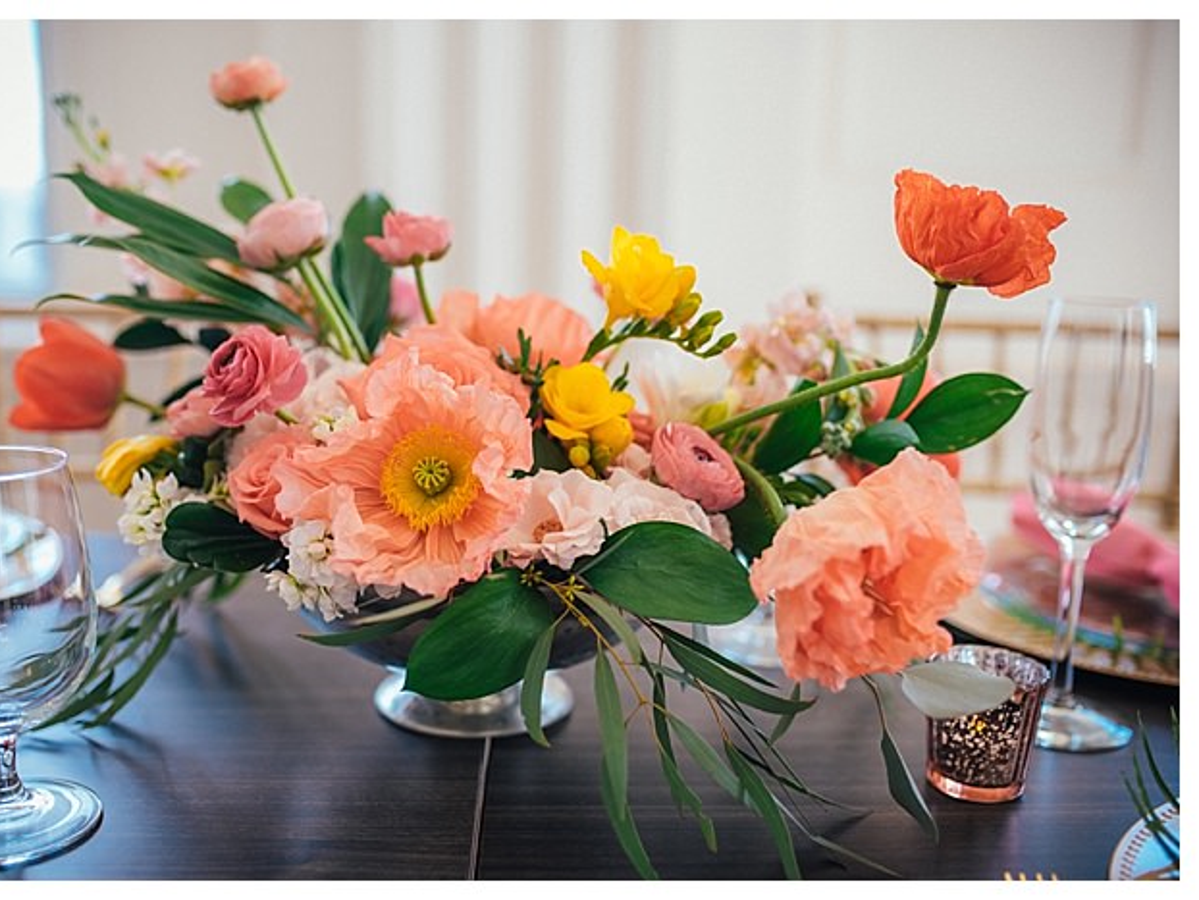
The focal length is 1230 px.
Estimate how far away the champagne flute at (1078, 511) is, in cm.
85.5
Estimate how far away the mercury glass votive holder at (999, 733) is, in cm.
74.0
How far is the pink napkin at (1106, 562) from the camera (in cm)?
105.8
